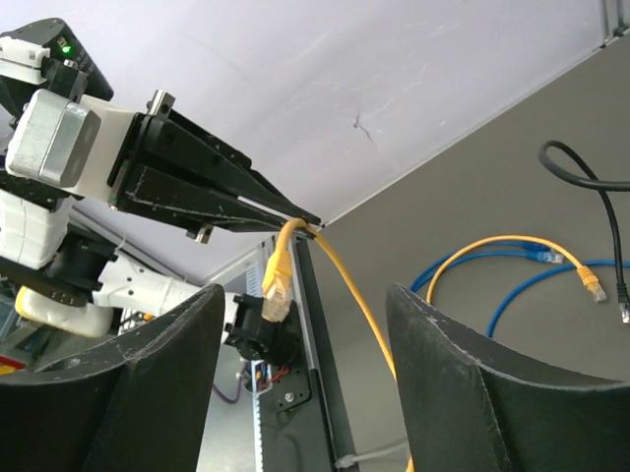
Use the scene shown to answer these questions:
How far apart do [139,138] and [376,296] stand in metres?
0.485

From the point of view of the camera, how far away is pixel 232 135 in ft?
2.385

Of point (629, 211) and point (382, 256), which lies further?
point (382, 256)

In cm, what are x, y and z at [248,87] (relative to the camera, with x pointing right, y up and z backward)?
(-11.6, 26.6, -67.2)

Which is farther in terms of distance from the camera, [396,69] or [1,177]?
[396,69]

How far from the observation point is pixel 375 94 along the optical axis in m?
0.716

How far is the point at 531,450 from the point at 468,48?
766 millimetres

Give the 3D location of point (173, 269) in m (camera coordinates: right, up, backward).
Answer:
(-0.338, -0.074, -0.922)

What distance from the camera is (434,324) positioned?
101 millimetres

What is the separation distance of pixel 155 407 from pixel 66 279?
502 millimetres

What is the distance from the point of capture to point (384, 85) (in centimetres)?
70.6

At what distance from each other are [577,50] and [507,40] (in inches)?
5.91

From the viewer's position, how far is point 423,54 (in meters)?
0.679

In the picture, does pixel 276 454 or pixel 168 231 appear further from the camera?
pixel 168 231

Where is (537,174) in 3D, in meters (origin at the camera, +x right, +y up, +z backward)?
(0.343, 0.100, -0.588)

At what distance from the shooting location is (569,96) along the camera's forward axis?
2.082 ft

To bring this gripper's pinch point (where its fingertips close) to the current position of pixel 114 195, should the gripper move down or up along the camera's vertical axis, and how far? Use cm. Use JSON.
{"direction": "up", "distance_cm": 4.7}

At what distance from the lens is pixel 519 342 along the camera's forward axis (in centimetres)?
47.2

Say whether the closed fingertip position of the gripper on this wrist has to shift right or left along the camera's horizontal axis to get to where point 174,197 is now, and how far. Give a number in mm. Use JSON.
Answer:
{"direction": "left", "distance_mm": 83}

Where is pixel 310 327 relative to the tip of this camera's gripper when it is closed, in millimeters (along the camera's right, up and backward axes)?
(-4, -137, -535)

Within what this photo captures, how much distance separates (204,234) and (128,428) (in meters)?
0.239

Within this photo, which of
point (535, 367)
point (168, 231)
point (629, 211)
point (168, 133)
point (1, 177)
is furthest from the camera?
point (168, 231)

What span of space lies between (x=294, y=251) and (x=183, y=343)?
0.734m

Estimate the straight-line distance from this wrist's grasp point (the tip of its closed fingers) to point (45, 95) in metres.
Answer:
0.152

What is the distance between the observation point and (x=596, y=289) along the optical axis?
1.471 feet

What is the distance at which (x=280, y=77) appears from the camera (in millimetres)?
668

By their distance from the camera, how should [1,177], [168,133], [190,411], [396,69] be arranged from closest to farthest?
[190,411] < [168,133] < [1,177] < [396,69]
